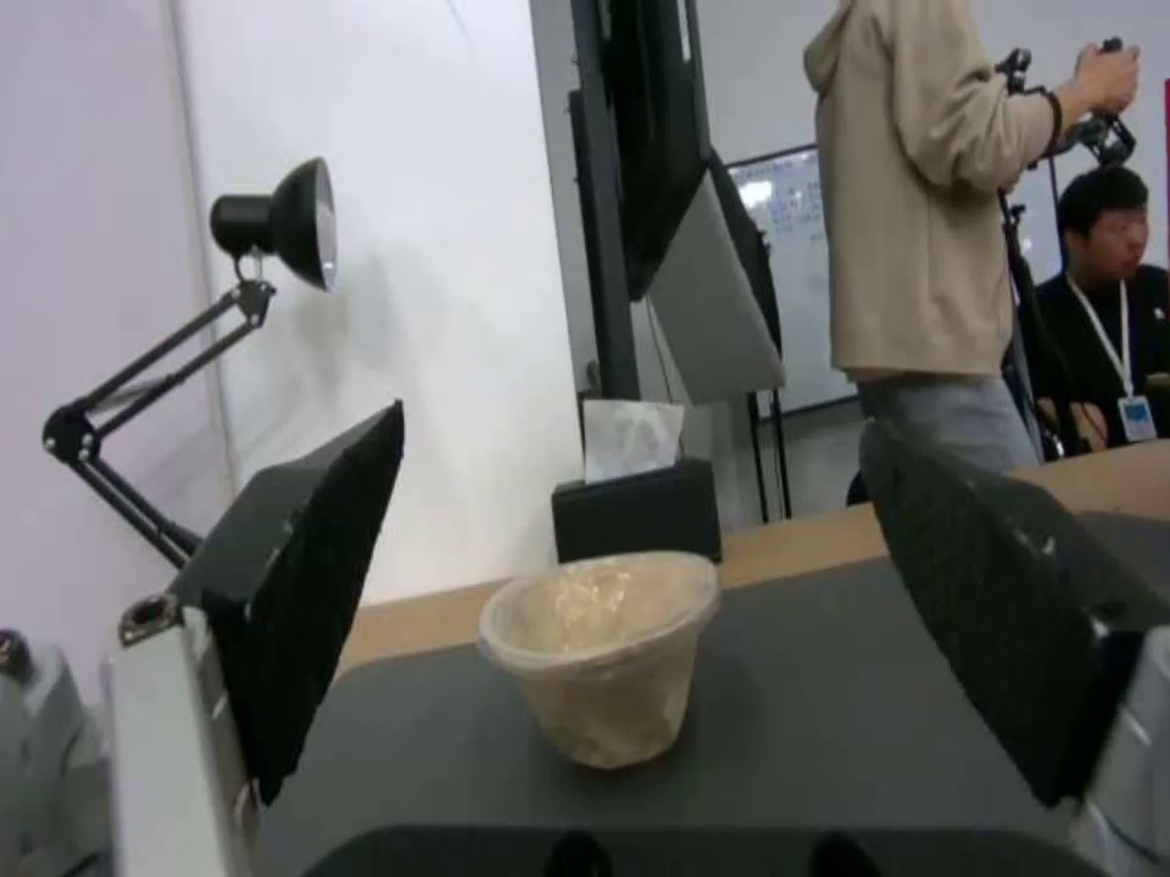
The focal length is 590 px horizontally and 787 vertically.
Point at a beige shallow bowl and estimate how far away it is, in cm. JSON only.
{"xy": [603, 665], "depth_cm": 27.3}
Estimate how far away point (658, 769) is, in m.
0.33
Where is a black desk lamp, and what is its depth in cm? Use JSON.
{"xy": [290, 223], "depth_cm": 70.6}
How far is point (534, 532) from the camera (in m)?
0.90
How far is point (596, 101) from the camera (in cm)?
101.2
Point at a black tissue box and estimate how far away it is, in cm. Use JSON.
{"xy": [664, 509], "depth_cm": 70.0}
